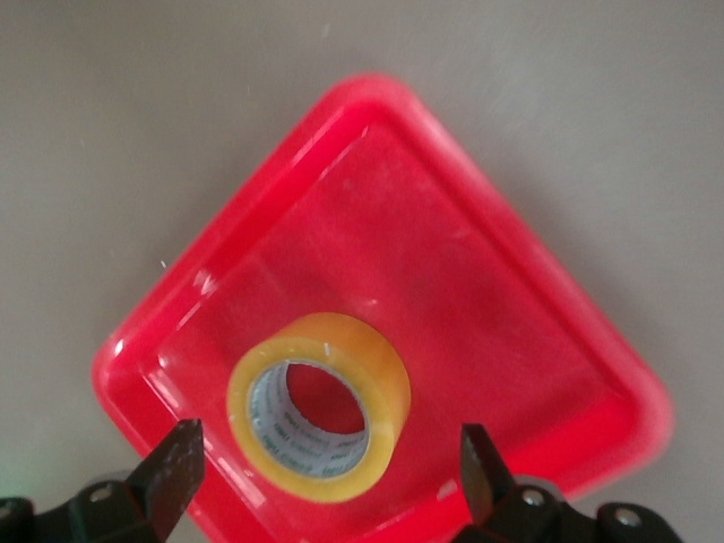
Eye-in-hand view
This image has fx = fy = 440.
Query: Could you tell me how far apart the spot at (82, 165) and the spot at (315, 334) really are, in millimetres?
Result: 237 millimetres
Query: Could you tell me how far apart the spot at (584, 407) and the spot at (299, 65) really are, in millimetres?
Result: 272 millimetres
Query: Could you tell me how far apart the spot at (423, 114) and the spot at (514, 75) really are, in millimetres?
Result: 57 millimetres
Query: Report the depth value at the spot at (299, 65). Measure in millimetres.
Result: 271 millimetres
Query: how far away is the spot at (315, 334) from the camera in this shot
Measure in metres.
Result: 0.27 metres
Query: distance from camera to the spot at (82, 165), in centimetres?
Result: 34 centimetres
